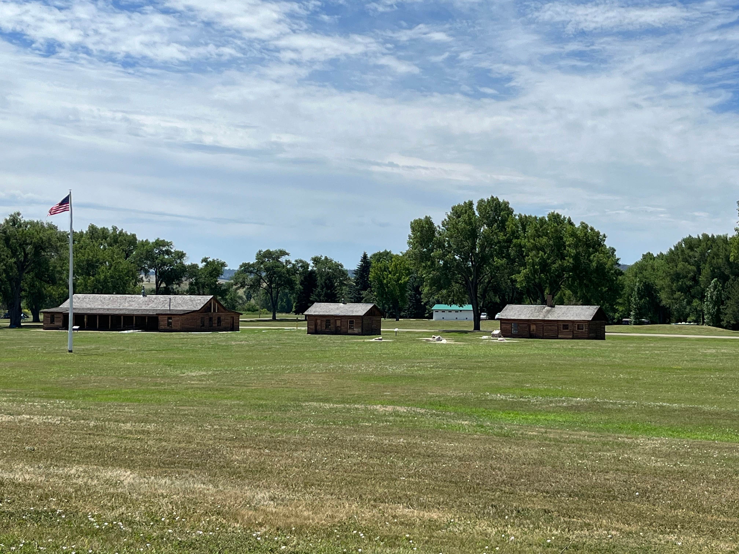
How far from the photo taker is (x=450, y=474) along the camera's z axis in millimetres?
13398

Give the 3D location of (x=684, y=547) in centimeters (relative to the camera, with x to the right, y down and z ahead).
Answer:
(420, 361, 944)

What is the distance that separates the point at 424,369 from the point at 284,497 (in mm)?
30776

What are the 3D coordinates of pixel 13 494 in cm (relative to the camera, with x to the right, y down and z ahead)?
(-547, 334, 1089)

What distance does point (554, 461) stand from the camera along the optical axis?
15023 millimetres

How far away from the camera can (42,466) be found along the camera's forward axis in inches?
514

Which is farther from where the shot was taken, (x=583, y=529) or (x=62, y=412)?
(x=62, y=412)

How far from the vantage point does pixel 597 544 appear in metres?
9.46

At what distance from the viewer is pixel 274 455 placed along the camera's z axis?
14859mm

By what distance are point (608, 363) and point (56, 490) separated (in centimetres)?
4118

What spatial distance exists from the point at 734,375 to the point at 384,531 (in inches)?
1390

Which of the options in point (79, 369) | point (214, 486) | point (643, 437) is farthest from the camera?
point (79, 369)

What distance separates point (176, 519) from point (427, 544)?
353cm

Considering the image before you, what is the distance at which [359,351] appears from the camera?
59562 millimetres

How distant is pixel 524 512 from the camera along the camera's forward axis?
36.0 feet

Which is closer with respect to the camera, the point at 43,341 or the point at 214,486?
the point at 214,486

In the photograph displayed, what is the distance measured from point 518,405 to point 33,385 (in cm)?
2088

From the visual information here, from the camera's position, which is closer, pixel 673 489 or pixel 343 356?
pixel 673 489

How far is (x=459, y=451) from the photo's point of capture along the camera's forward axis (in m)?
15.8

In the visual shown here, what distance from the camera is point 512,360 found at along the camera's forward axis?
49.8 meters

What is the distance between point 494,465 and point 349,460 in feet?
9.64

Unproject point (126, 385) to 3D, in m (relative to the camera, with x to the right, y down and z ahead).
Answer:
(-10.74, 4.81, 31.23)

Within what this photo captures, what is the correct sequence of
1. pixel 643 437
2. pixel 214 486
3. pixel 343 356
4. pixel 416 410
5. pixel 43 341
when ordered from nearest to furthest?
pixel 214 486, pixel 643 437, pixel 416 410, pixel 343 356, pixel 43 341
